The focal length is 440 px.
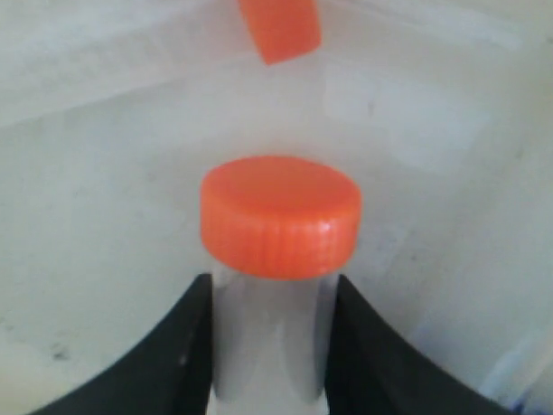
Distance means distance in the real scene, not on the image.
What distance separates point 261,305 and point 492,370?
94mm

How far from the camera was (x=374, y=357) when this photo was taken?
0.07 m

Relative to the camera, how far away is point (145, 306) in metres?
0.14

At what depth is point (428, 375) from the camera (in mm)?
71

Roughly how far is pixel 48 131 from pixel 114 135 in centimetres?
1.8

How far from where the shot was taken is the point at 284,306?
0.10 meters

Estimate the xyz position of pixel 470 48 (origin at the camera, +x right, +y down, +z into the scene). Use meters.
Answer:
(0.047, -0.038, 0.107)

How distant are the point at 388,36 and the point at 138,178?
0.247 ft

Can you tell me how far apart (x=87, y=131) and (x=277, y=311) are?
70mm

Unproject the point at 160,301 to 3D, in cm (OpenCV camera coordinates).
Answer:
(-3.6, 2.9, 14.1)

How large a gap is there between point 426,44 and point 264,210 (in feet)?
0.20

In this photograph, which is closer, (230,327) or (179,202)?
(230,327)

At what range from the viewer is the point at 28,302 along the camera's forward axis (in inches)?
5.62

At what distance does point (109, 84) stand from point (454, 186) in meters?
0.10

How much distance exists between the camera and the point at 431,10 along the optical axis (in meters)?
0.10

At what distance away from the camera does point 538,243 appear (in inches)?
5.08

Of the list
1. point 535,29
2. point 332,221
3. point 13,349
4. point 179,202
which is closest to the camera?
point 332,221

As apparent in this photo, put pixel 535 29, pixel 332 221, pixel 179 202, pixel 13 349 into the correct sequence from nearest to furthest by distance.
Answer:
pixel 332 221 < pixel 535 29 < pixel 179 202 < pixel 13 349

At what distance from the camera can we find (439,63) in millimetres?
109

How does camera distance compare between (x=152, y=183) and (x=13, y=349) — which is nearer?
(x=152, y=183)

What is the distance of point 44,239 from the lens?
13.3 cm

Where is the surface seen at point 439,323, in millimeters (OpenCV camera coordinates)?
(51, 36, 141)
